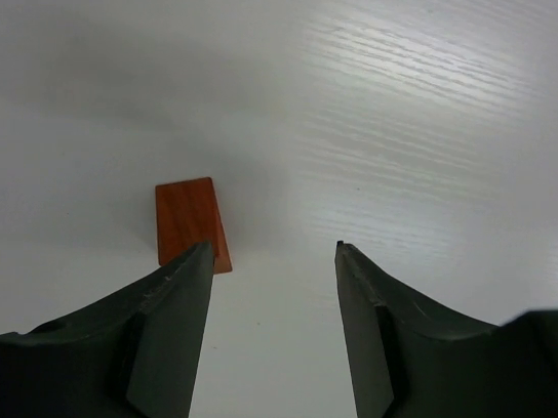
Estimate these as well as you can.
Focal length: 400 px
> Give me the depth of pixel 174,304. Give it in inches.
3.9 in.
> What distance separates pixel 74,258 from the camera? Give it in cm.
22.1 cm.
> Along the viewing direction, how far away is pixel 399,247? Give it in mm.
230 mm.
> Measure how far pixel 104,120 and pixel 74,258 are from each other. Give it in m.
0.081 m.
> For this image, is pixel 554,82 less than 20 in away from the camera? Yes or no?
Yes.
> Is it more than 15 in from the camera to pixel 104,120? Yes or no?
No.
